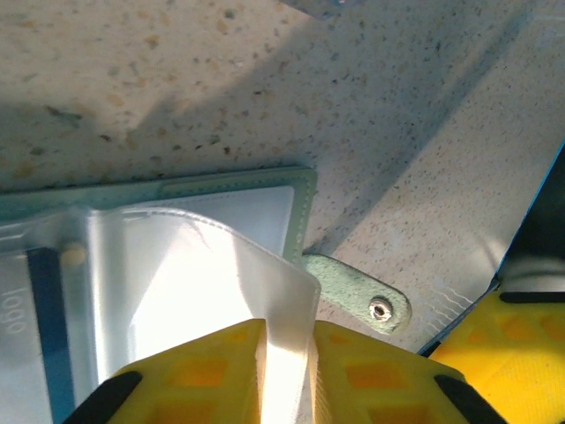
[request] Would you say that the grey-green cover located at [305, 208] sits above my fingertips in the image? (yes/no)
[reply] yes
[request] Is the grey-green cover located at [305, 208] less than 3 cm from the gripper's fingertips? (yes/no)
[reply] no
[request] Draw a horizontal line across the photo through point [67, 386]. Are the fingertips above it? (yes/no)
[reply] yes
